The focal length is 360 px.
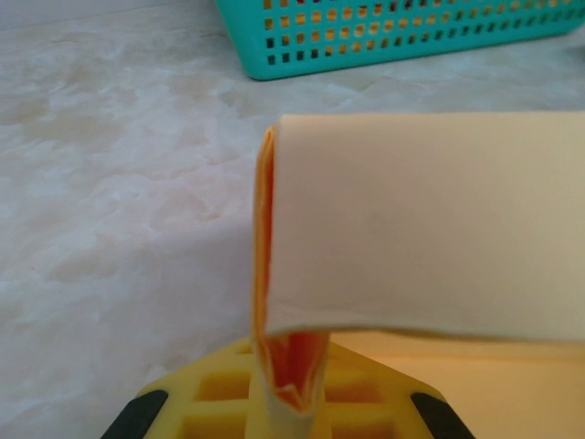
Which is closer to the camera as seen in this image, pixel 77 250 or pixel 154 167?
pixel 77 250

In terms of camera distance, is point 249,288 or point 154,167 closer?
point 249,288

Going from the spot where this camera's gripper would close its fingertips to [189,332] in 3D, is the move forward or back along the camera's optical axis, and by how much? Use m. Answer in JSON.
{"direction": "forward", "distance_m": 0.053}

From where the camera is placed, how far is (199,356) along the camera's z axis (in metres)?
0.140

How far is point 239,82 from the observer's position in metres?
0.281

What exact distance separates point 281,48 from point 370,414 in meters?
0.247

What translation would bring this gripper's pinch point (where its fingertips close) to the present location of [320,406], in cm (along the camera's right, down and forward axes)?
(0.5, -0.4, -3.4)

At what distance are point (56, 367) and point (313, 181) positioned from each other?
0.139 meters

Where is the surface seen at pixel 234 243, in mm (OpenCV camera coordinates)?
(-25, 10, 176)

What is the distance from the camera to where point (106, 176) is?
217 millimetres

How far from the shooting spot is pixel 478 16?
259mm

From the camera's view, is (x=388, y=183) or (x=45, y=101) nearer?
(x=388, y=183)

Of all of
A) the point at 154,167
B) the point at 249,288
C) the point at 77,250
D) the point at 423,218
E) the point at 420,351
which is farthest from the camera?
the point at 154,167

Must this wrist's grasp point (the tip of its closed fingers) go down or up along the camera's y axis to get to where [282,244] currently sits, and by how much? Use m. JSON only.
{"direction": "up", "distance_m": 0.031}

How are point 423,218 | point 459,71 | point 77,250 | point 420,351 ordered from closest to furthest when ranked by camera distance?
point 423,218 → point 420,351 → point 77,250 → point 459,71

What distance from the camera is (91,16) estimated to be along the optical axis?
406 mm

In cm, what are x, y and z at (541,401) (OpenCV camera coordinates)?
(8.5, 6.0, 11.9)

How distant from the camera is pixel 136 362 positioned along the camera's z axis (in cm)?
14.0

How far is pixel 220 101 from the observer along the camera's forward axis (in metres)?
0.264

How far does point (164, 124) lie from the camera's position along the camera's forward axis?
249 millimetres

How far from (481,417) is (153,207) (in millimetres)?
175

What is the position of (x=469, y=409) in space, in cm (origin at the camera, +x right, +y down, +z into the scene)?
(6.1, 6.2, 11.9)

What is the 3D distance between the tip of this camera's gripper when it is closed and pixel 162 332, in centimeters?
7.6

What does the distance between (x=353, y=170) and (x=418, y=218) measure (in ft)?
0.046

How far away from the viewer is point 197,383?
0.066 m

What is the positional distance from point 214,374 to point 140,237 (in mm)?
130

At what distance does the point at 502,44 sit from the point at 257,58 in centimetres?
20.0
